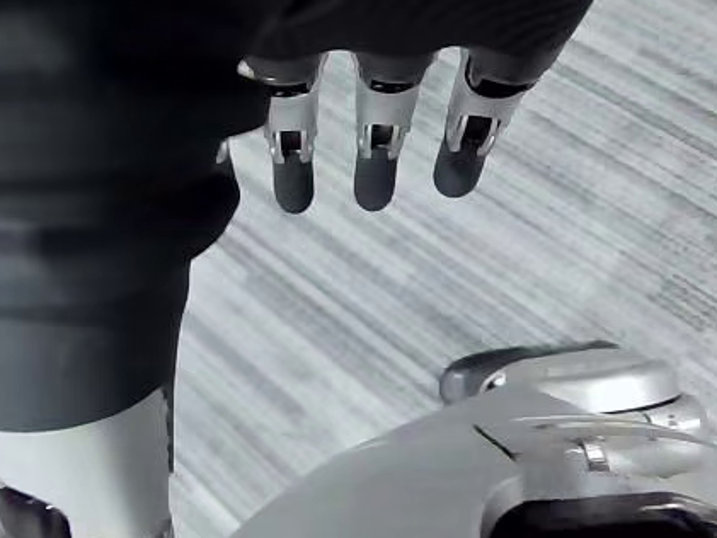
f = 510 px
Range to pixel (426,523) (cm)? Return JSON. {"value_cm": 10.3}
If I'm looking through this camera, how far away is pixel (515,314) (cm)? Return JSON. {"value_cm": 58.5}
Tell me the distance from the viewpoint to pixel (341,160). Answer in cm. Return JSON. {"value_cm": 64.1}
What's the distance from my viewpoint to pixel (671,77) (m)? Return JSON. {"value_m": 0.593}
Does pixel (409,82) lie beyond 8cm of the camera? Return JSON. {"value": true}
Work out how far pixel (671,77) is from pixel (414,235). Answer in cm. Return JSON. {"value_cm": 31.1}
